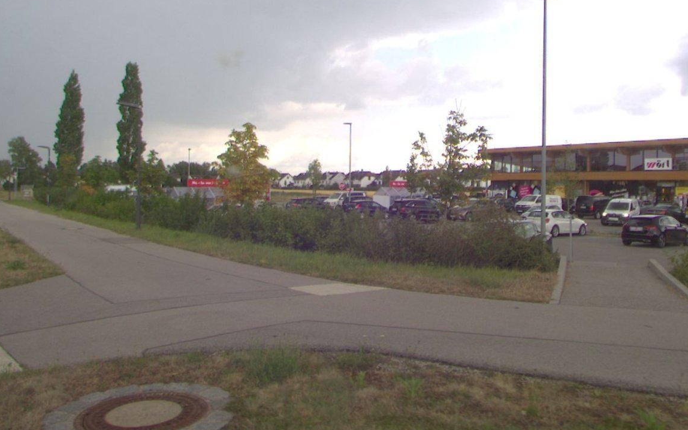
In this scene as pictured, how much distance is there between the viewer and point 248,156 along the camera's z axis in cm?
2643

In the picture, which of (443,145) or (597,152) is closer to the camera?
(443,145)

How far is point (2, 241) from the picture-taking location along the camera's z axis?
15.0m

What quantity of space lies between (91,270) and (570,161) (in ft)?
100

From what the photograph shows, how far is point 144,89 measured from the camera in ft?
262

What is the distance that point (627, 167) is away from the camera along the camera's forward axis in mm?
74322

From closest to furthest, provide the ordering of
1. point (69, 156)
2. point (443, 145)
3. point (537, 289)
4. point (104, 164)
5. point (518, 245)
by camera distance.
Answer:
point (537, 289)
point (518, 245)
point (443, 145)
point (104, 164)
point (69, 156)

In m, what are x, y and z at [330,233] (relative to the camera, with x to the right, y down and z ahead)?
(-0.41, 0.55, 18.62)

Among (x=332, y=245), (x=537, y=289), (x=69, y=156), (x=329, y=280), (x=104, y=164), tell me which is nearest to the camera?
(x=537, y=289)

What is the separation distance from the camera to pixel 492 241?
39.2 ft

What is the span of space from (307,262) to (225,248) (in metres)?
3.20

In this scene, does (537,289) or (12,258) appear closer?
(537,289)

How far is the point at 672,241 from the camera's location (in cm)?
2828

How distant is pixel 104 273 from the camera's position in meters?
9.68

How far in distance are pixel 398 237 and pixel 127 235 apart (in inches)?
358

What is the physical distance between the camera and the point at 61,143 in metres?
74.9

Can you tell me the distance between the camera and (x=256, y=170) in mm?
26222

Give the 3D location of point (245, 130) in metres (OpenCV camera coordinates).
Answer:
(-4.37, -3.64, 26.24)

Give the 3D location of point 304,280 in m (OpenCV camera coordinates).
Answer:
(-0.60, 0.98, 9.24)

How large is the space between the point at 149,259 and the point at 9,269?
99.2 inches

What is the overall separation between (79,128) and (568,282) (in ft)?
251

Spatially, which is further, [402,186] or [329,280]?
[402,186]

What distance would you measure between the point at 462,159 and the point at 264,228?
23.3 feet
